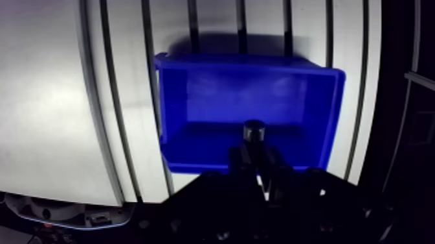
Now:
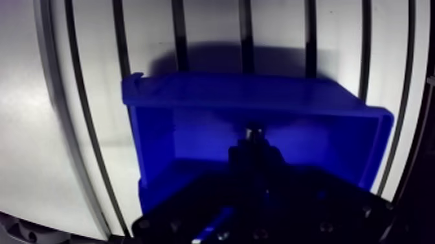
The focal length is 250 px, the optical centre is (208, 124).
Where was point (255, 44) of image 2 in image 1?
[248, 33]
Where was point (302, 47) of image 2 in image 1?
[282, 34]
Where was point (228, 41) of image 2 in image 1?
[228, 31]
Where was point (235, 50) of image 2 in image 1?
[233, 38]
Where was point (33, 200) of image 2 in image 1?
[52, 174]
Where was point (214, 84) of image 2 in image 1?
[222, 58]
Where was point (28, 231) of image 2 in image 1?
[41, 208]
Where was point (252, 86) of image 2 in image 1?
[248, 59]
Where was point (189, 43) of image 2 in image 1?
[200, 32]
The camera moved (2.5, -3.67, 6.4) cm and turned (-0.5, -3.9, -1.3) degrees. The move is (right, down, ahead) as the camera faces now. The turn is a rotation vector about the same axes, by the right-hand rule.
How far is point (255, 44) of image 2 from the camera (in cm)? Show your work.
Match in image 1: (248, 33)
Lens distortion: too large to triangulate
Estimated depth: about 17.7 cm
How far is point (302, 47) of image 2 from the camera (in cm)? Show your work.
Match in image 1: (282, 34)
Lens distortion: too large to triangulate
Estimated depth: about 17.4 cm
